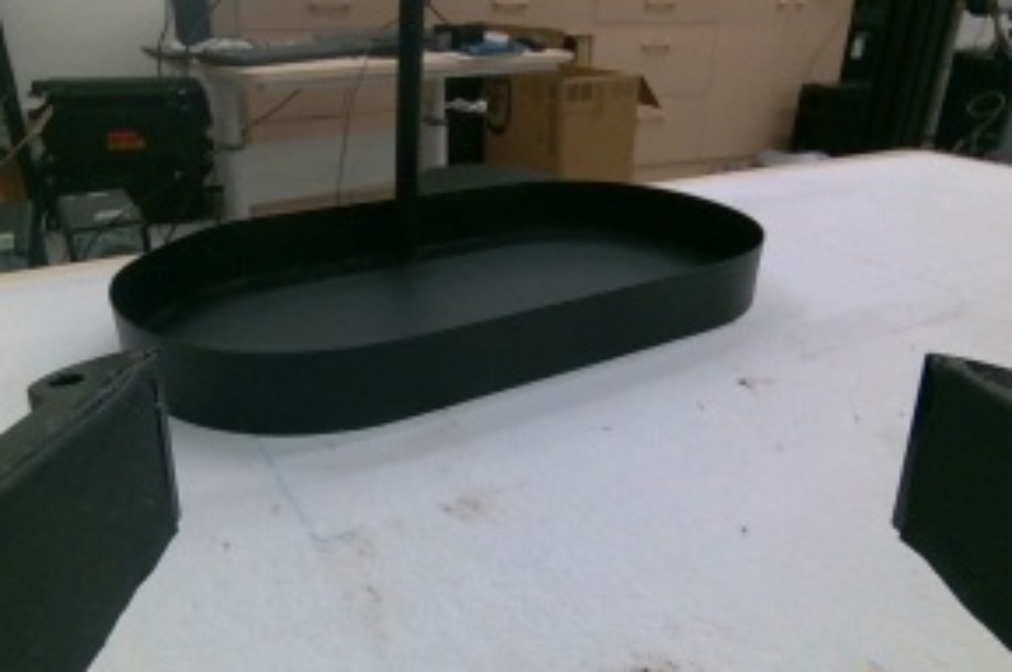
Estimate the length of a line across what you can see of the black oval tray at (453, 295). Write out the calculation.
Actual size ≈ 25.3 cm
Edge pixels: (127, 349), (758, 259)
Size in pixels = √((758 − 127)² + (349 − 259)²) = 637 px
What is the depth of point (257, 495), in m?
0.222
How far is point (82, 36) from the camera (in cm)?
280.5
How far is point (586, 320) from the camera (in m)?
0.285
